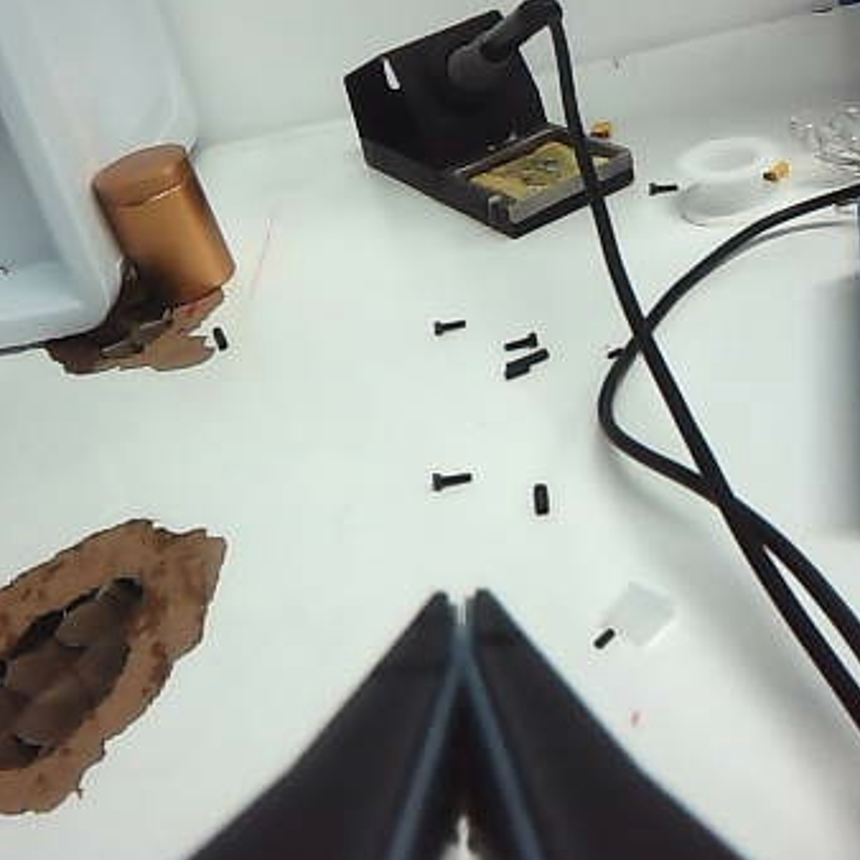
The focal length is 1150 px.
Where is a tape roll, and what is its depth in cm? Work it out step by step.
Position in the image: (721, 169)
Endpoints: (686, 184), (769, 170)
Size in pixels = sqrt((769 - 686)^2 + (184 - 170)^2) = 84 px
Real size ≈ 3.6 cm
Distance from the camera = focal length * real size / size in pixels = 1150 * 3.6 / 84 = 49.3 cm
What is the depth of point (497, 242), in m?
0.543
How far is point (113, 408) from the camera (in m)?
0.486
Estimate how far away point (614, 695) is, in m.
0.298
